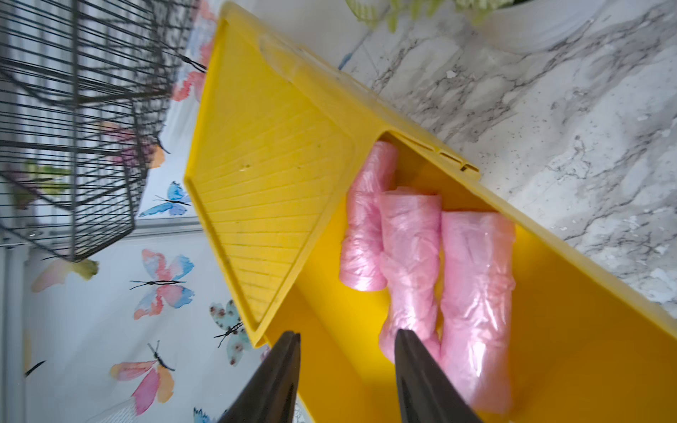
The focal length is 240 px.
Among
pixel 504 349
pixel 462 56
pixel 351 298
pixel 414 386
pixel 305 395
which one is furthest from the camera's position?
pixel 462 56

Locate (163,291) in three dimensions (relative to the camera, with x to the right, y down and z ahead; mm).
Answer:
(-403, 171, 556)

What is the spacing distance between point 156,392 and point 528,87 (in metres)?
0.766

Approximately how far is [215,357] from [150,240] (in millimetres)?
302

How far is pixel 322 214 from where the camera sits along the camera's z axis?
13.7cm

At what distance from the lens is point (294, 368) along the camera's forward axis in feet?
0.287

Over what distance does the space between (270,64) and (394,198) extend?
0.117 m

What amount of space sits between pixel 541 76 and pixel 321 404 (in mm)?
350

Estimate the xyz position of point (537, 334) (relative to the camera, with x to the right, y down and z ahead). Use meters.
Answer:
(0.112, 0.065, 0.134)

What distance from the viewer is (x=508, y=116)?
26.1cm

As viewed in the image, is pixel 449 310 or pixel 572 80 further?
pixel 572 80

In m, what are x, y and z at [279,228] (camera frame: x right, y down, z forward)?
(-0.041, 0.011, 0.167)

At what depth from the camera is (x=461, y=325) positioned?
13.1cm

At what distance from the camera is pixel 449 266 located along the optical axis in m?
0.133

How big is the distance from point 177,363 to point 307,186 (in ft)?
1.949

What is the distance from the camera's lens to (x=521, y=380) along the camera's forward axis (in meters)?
0.138

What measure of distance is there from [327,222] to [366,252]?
0.044 m

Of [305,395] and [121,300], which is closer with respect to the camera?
[305,395]

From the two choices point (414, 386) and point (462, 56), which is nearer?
point (414, 386)

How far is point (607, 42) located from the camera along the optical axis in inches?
8.31

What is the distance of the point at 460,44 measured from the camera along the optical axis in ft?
0.951

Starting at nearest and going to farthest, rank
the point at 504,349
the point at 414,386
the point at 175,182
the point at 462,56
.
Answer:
1. the point at 414,386
2. the point at 504,349
3. the point at 462,56
4. the point at 175,182

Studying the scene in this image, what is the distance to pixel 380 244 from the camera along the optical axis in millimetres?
165
